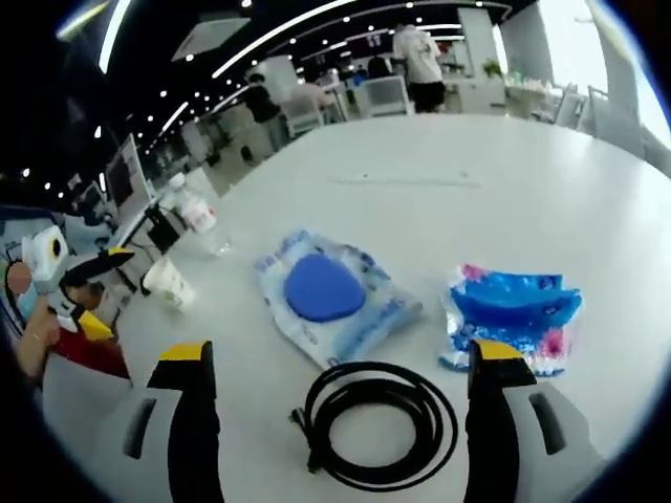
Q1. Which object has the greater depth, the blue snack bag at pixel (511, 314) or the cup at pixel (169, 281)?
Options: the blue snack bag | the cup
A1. the cup

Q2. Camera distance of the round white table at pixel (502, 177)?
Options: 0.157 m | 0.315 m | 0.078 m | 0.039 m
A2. 0.315 m

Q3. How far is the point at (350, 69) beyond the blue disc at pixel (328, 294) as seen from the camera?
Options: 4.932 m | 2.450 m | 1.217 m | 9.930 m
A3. 2.450 m

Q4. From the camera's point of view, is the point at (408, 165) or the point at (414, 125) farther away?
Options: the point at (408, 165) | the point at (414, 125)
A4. the point at (414, 125)

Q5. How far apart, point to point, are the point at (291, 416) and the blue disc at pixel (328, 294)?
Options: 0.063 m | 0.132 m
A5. 0.132 m

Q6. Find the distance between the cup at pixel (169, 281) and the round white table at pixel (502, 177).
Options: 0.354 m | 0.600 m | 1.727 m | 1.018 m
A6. 0.600 m

